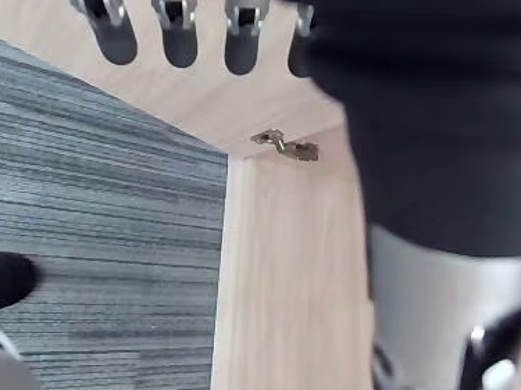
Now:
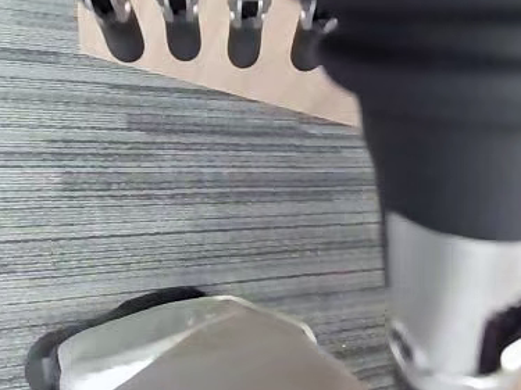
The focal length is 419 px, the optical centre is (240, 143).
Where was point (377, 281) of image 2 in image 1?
[200, 278]
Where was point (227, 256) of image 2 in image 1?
[65, 233]
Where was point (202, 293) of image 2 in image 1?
[29, 262]
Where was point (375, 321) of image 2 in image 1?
[188, 310]
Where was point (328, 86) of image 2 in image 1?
[182, 106]
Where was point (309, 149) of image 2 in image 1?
[169, 154]
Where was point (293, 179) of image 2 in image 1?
[147, 178]
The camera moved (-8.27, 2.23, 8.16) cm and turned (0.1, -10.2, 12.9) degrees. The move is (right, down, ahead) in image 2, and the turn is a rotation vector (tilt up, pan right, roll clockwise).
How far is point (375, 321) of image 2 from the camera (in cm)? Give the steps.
In image 1: (188, 310)
Lens distortion: small
Corrected for the turn = (188, 310) rotated by (-0.1, 10.2, -12.9) degrees = (301, 310)
Disparity in x = 301 - 375 = -74 px
Pixels from centre = 301 - 240 = 61 px
Depth = (focal length × move right - pixels from centre × move ahead) / disparity = (419 × (-8.27) - 61 × 8.16) / (-74) = (-3465.13 - 497.76) / (-74) = -3962.89 / (-74) = 53.6 cm
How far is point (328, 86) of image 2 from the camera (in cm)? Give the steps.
In image 1: (182, 106)
Lens distortion: small
Corrected for the turn = (182, 106) rotated by (-0.1, 10.2, -12.9) degrees = (250, 113)
Disparity in x = 250 - 328 = -78 px
Pixels from centre = 250 - 240 = 10 px
Depth = (focal length × move right - pixels from centre × move ahead) / disparity = (419 × (-8.27) - 10 × 8.16) / (-78) = (-3465.13 - 81.6) / (-78) = -3546.73 / (-78) = 45.5 cm
